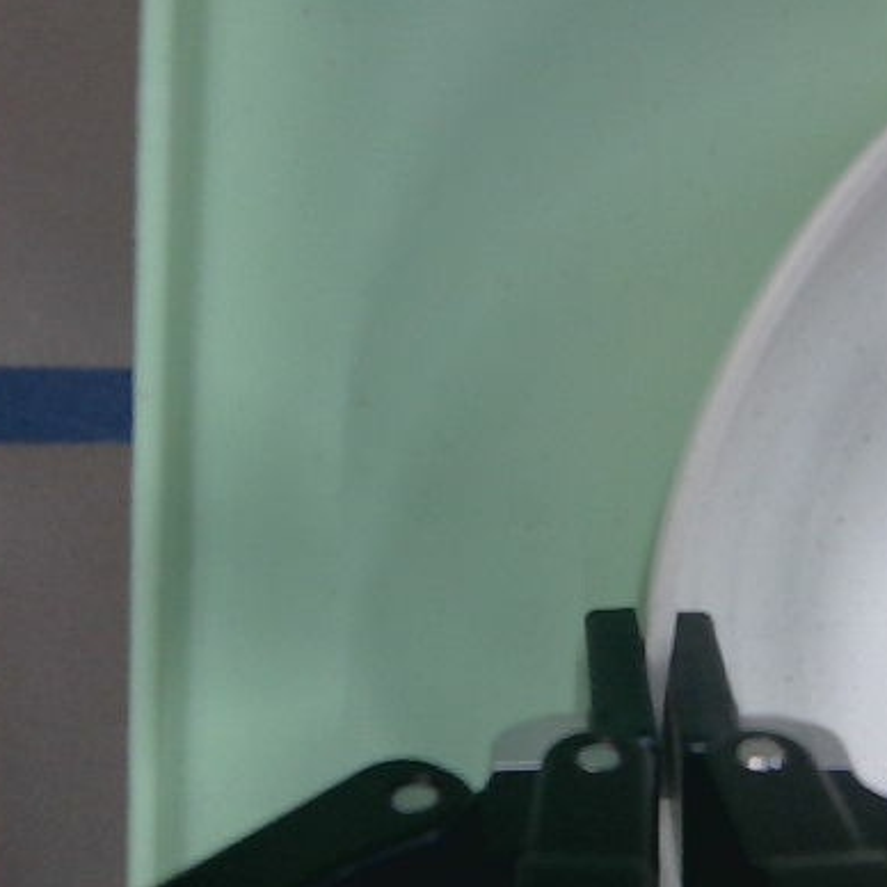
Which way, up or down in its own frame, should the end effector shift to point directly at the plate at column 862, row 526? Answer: up
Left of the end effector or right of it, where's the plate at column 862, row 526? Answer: right
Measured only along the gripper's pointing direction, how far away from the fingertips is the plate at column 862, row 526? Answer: 0.009m
